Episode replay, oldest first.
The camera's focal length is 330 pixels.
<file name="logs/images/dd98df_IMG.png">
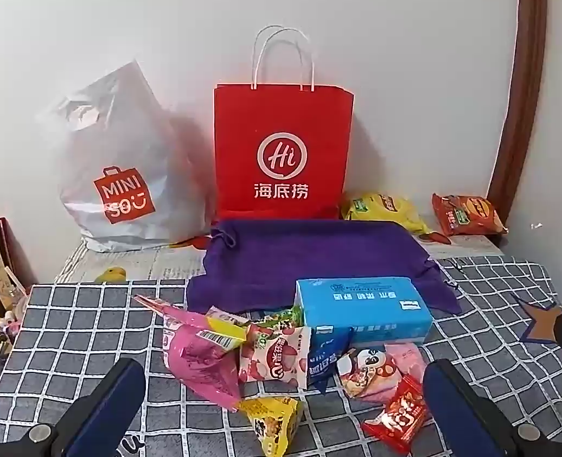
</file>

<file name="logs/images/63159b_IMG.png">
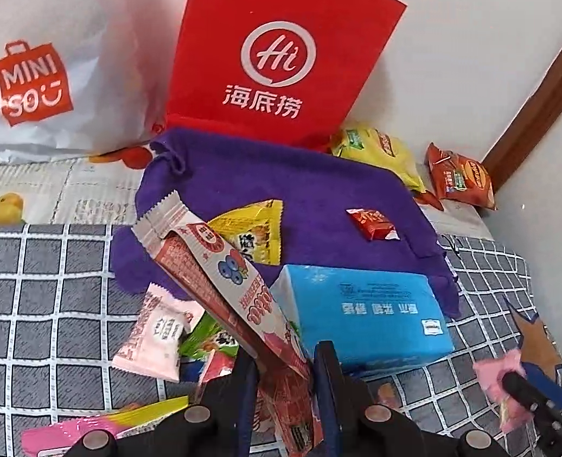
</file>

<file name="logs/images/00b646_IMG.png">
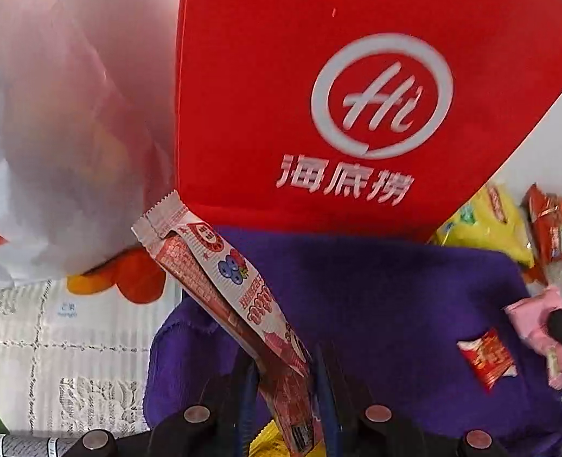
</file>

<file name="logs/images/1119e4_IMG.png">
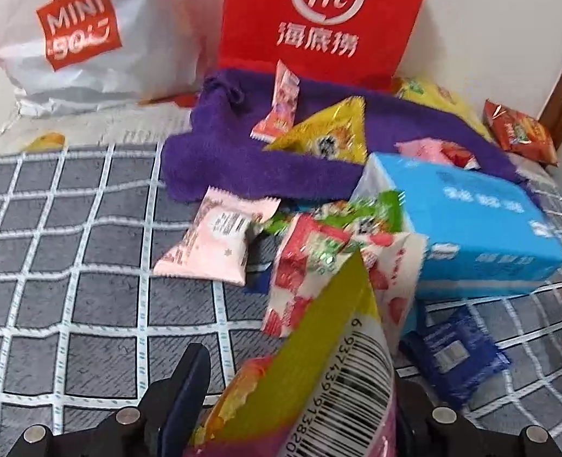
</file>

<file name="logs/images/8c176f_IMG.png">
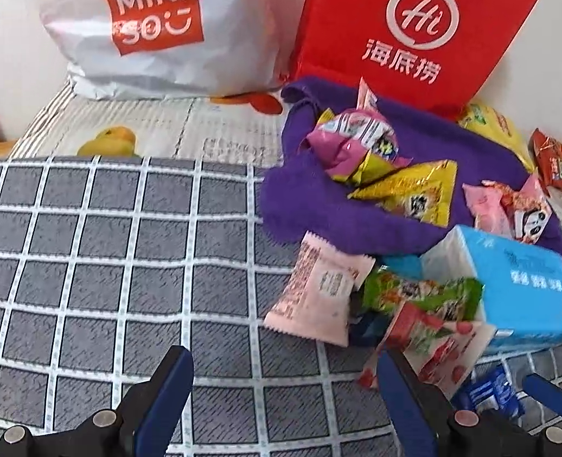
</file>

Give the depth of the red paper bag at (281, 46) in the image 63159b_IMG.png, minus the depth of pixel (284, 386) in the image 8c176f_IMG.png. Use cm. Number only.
16
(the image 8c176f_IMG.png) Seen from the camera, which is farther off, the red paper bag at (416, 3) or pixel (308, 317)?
red paper bag at (416, 3)
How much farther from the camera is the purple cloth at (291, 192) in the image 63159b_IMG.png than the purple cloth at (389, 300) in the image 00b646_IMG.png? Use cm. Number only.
15
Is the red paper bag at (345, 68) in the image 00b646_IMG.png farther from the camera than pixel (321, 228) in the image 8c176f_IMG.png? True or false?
false
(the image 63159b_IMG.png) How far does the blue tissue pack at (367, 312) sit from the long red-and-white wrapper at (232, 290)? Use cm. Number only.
18
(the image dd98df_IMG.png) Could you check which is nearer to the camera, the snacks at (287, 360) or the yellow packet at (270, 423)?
yellow packet
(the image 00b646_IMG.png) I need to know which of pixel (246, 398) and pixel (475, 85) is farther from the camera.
pixel (475, 85)
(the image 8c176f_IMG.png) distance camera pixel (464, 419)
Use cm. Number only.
7
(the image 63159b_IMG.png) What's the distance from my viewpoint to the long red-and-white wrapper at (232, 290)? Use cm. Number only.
10
